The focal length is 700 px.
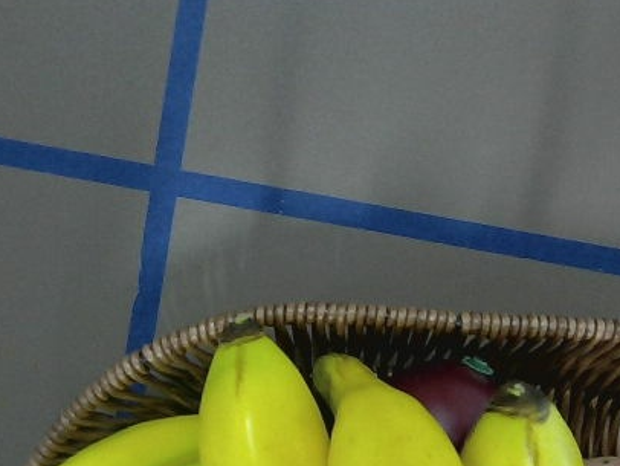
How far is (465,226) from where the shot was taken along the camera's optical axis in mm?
256

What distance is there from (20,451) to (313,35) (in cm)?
19.3

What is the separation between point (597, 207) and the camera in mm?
254

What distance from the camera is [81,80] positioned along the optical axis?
0.248 meters

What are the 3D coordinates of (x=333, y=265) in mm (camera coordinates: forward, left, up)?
(258, -9, -12)

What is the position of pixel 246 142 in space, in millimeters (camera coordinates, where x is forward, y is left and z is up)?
(251, 22, 32)

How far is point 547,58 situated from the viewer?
0.246 m

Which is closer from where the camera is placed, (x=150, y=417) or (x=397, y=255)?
(x=150, y=417)

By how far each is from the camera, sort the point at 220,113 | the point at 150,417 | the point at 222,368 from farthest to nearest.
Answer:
the point at 220,113 → the point at 150,417 → the point at 222,368

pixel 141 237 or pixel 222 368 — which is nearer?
pixel 222 368

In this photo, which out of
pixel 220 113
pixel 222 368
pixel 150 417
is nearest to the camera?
pixel 222 368

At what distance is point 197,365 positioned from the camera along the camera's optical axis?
219 mm

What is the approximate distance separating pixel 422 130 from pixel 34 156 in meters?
0.138

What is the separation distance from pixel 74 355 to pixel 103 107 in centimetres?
9.3

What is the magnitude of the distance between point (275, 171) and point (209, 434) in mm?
112

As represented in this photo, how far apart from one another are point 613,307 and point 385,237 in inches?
3.49

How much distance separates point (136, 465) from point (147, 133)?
0.116m

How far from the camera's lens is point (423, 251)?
0.844 ft

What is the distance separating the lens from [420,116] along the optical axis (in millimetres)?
250

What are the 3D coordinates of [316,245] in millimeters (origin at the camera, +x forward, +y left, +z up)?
(257, -3, -5)

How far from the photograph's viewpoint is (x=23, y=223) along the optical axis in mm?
257

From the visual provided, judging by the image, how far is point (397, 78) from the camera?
0.812ft
